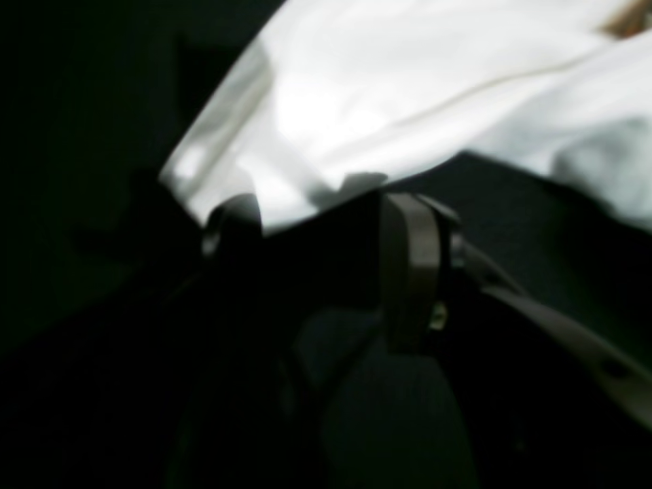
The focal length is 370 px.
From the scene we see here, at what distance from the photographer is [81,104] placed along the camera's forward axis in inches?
7.01

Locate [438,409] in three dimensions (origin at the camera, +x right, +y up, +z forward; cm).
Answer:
(6.0, -8.9, 19.6)

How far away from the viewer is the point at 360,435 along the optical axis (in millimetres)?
205

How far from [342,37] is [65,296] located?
0.201 m

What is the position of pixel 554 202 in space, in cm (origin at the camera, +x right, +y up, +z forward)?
(10.1, 1.8, 16.2)

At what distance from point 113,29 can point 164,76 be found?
0.030 metres

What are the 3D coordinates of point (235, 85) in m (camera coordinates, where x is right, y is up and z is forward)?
(-0.037, 0.065, 0.153)

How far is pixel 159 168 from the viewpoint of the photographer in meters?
0.182

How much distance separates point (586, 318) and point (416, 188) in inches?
4.08

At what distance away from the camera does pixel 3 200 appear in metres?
0.197

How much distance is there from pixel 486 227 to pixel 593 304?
0.210 feet

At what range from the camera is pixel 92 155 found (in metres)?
0.185

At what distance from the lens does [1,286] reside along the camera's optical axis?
0.695 ft

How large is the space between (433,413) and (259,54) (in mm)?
192

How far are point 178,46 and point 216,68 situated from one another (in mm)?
20

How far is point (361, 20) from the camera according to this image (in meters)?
0.140

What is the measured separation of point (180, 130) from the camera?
0.175 metres

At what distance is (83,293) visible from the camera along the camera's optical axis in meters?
0.209
